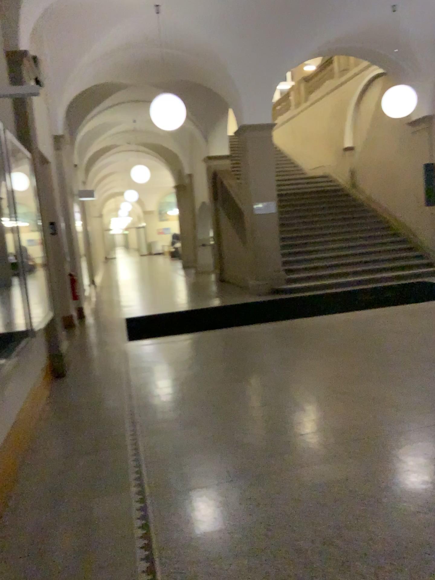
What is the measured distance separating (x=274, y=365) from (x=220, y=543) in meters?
2.87

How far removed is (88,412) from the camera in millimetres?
3883

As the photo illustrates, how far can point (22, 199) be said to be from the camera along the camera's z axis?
3.60 meters

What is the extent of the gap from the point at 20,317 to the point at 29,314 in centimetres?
31

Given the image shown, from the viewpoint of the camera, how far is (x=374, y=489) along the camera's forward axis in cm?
246

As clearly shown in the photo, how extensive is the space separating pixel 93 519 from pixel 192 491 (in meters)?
0.52

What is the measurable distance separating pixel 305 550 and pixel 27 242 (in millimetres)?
2729

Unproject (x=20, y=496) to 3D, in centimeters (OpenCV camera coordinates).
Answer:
(-108, 117, 267)

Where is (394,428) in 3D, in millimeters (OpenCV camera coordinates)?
(1148, 934, 3135)

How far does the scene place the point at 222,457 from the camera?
2.92m

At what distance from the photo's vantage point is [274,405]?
3.72 meters

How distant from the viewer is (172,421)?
3551mm

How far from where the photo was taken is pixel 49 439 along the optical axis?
11.2 ft

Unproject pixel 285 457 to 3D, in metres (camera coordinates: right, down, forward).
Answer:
(0.41, 1.03, 2.86)

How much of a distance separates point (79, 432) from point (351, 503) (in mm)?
1990

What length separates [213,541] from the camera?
2.15 meters

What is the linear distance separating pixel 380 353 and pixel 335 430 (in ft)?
6.22

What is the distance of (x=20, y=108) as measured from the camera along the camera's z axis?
15.5 feet
